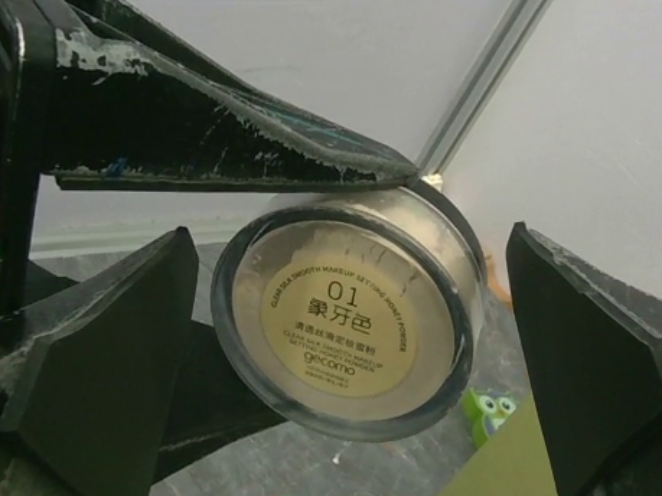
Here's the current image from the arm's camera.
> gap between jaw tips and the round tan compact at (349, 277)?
0.017 meters.
